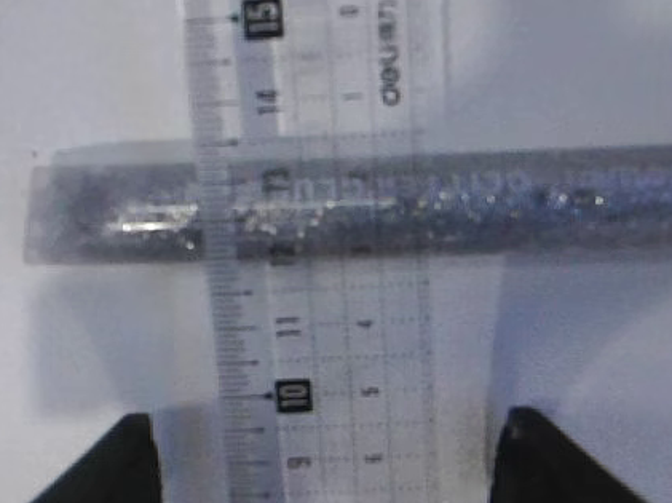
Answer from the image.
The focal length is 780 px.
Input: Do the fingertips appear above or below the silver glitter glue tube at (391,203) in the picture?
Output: Below.
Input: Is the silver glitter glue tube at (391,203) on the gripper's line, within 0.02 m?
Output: Nope.
